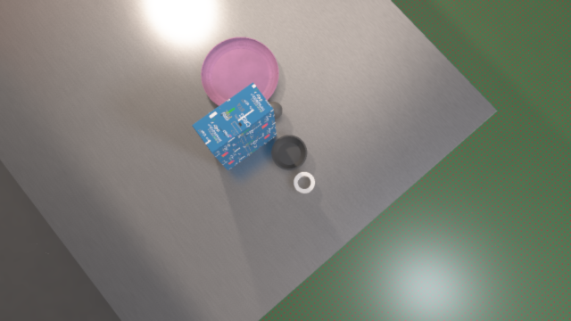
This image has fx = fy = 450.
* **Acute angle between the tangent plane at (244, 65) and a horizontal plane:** 0 degrees
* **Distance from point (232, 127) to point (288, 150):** 25.6 cm
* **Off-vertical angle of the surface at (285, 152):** 90 degrees
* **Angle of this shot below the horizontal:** 80 degrees
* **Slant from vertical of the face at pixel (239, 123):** 90 degrees
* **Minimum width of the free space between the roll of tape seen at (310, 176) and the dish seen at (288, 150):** 1.2 cm
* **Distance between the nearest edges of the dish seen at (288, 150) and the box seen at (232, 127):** 1.3 cm
